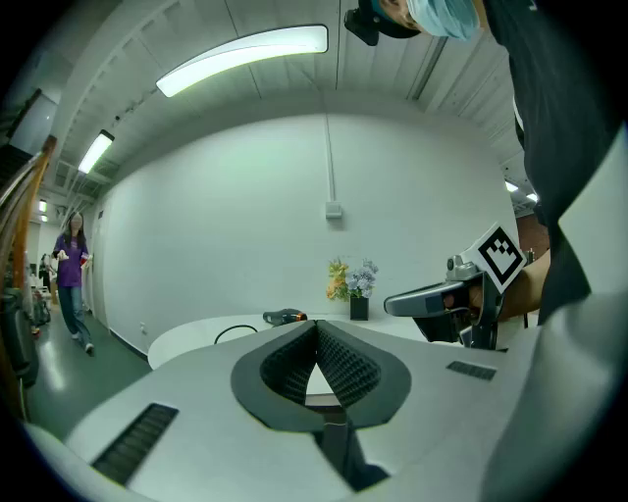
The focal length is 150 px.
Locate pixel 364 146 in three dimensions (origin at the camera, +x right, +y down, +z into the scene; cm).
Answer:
(36.2, -76.9, 93.1)

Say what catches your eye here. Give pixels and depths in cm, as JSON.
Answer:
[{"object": "hair dryer", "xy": [285, 315], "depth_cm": 60.5}]

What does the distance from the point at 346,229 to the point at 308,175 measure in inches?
17.46

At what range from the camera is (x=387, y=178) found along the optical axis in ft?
2.94

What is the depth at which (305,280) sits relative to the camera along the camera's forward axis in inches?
33.83

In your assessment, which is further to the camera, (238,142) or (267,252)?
(238,142)

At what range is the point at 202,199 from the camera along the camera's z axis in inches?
38.17

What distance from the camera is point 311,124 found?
3.195 feet

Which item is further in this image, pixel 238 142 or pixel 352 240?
pixel 238 142

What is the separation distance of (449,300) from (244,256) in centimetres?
97.7

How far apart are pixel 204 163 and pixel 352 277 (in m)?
1.49

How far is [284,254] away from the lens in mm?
881

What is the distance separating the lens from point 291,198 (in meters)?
0.91

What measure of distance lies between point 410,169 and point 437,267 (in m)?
0.72

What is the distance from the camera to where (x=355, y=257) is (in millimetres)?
859

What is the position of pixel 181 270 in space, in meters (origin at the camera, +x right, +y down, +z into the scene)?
(-1.061, 0.155, 0.930)

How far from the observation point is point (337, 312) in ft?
2.73
